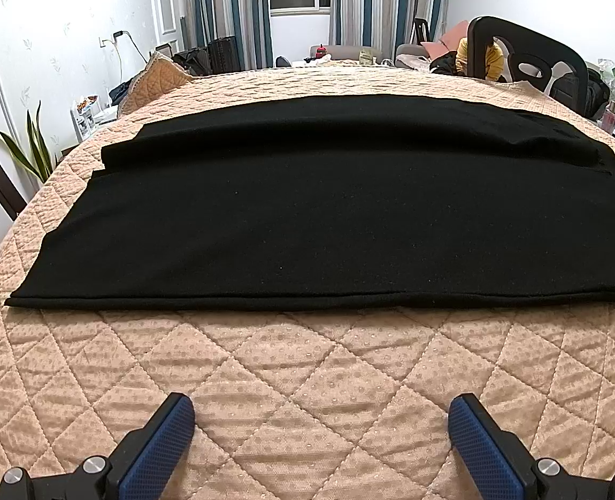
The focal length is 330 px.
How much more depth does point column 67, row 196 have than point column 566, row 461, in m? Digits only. 0.175
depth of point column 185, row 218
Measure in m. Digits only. 0.189
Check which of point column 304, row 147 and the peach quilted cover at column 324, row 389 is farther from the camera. point column 304, row 147
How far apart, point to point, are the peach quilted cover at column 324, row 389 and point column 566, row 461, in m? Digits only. 0.104
